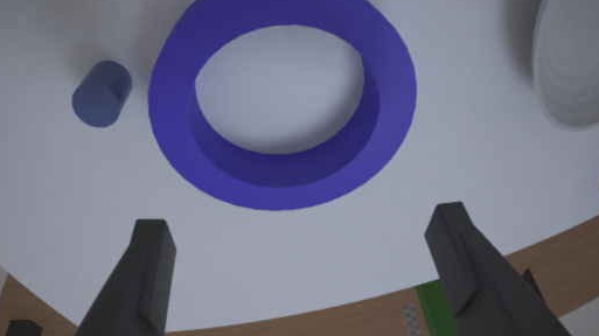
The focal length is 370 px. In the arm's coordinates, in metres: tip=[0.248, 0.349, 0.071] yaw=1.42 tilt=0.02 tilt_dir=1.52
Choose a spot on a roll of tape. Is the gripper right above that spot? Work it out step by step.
Roll of tape: at (297, 169)
Where the gripper would land: (284, 102)
Error right in the image ≈ 0.005 m
Error up in the image ≈ -0.030 m
Image right, in the arm's axes = (cos(yaw), sin(yaw)) = (cos(1.42), sin(1.42)) = (0.150, 0.989)
Image up, in the arm's axes = (-sin(yaw), cos(yaw)) = (-0.989, 0.150)
Move = error right · image right + error up · image up = 0.005 · (0.150, 0.989) + (-0.030) · (-0.989, 0.150) = (0.030, 0.000) m
Goal = tip + move = (0.248, 0.349) + (0.030, 0.000) = (0.278, 0.349) m
Length of the move = √(0.030² + 0.000²) = 0.030 m
Lined up (within 0.02 m)? 0.030 ≥ 0.02, so no
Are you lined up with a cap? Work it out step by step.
Cap: at (102, 93)
Where the gripper would land: (284, 102)
Error right in the image ≈ -0.073 m
Error up in the image ≈ 0.023 m
Image right, in the arm's axes = (cos(yaw), sin(yaw)) = (cos(1.42), sin(1.42)) = (0.150, 0.989)
Image up, in the arm's axes = (-sin(yaw), cos(yaw)) = (-0.989, 0.150)
Move = error right · image right + error up · image up = -0.073 · (0.150, 0.989) + 0.023 · (-0.989, 0.150) = (-0.034, -0.069) m
Goal = tip + move = (0.248, 0.349) + (-0.034, -0.069) = (0.214, 0.280) m
Length of the move = √((-0.034)² + (-0.069)²) = 0.077 m
Lined up (within 0.02 m)? 0.077 ≥ 0.02, so no
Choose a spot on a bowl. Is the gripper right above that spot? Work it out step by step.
Bowl: at (592, 30)
Where the gripper would land: (284, 102)
Error right in the image ≈ 0.171 m
Error up in the image ≈ 0.046 m
Image right, in the arm's axes = (cos(yaw), sin(yaw)) = (cos(1.42), sin(1.42)) = (0.150, 0.989)
Image up, in the arm's axes = (-sin(yaw), cos(yaw)) = (-0.989, 0.150)
Move = error right · image right + error up · image up = 0.171 · (0.150, 0.989) + 0.046 · (-0.989, 0.150) = (-0.020, 0.176) m
Goal = tip + move = (0.248, 0.349) + (-0.020, 0.176) = (0.228, 0.525) m
Length of the move = √((-0.020)² + 0.176²) = 0.177 m
Lined up (within 0.02 m)? 0.177 ≥ 0.02, so no
